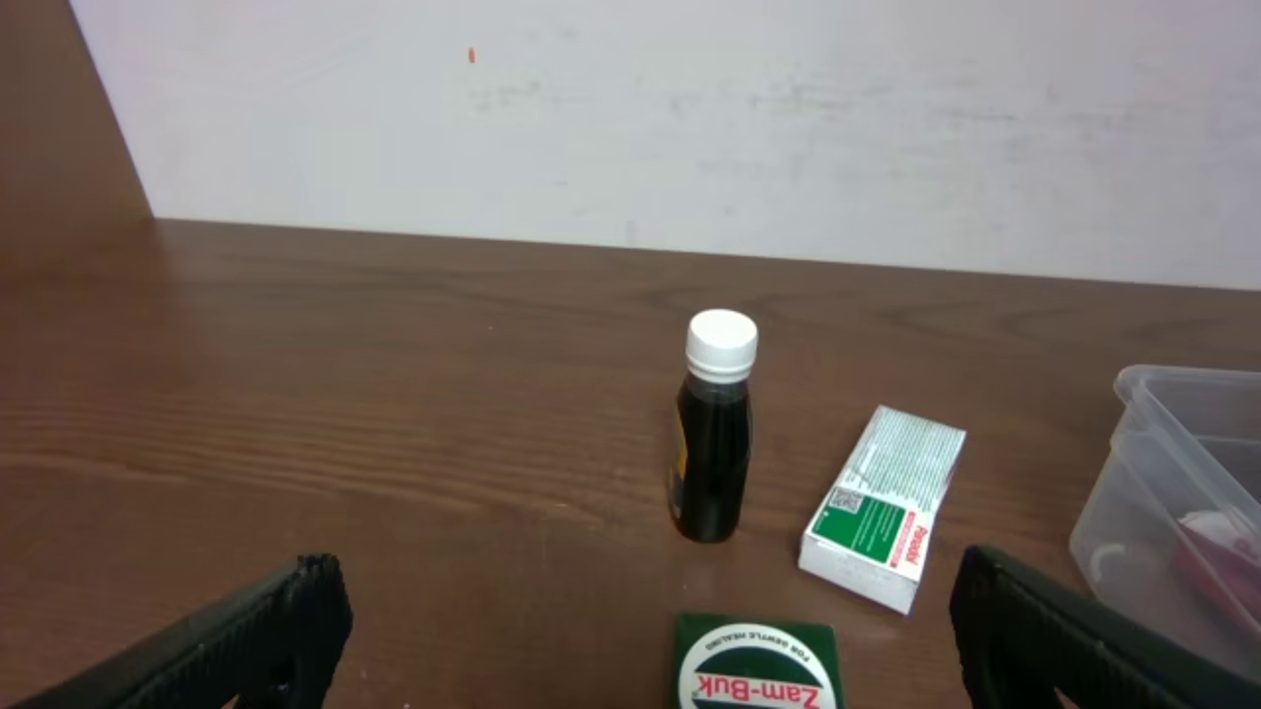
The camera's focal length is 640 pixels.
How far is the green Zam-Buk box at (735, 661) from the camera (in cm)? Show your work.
True size: about 6.1 cm
Edge pixels: (674, 661), (836, 661)
Size in the image = 836 - 674 = 162 px
Depth = focal length * true size / size in the image = 640 * 6.1 / 162 = 24.1 cm
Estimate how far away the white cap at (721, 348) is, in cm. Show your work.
True size: about 3.2 cm
Edge pixels: (717, 383), (726, 310)
Size in the image = sqrt((726 - 717)^2 + (383 - 310)^2) = 74 px
Depth = focal length * true size / size in the image = 640 * 3.2 / 74 = 27.7 cm
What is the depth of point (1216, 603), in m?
0.23
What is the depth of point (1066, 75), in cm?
50.0
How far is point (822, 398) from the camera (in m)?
0.42
